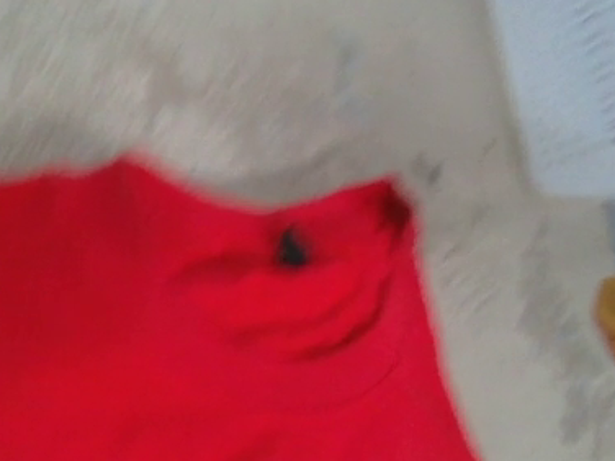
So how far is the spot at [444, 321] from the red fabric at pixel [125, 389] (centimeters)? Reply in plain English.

Measured in 3D, the distance from the spot at [444, 321] to the red fabric at pixel [125, 389] is 24.4 cm.

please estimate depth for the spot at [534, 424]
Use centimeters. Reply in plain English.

The image puts the spot at [534, 424] at a depth of 43.5 cm.

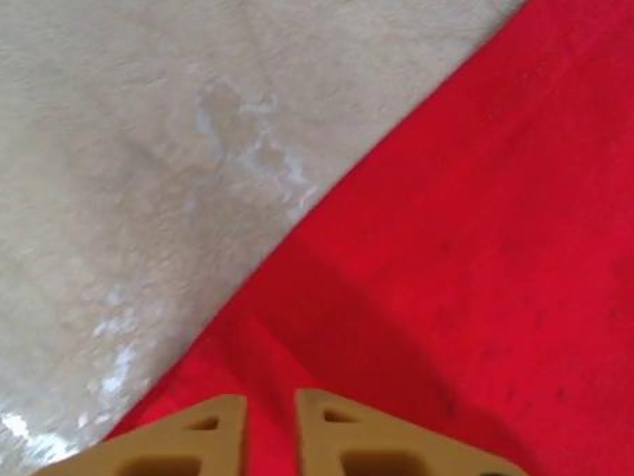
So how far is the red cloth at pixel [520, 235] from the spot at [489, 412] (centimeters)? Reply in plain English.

Measured in 3D, the distance from the red cloth at pixel [520, 235] to the spot at [489, 412] is 4.8 cm.

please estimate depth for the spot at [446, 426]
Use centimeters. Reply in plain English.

The image puts the spot at [446, 426] at a depth of 14.9 cm.

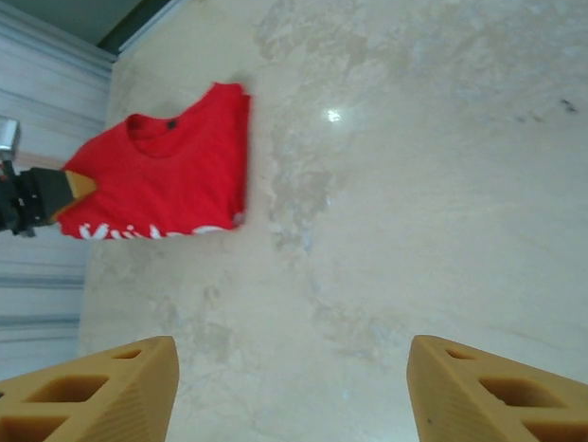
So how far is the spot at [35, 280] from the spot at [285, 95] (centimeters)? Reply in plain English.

Measured in 3D, the distance from the spot at [35, 280] to the spot at [285, 95] is 61.0 cm.

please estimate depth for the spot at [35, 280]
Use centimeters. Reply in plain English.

The image puts the spot at [35, 280] at a depth of 68.9 cm.

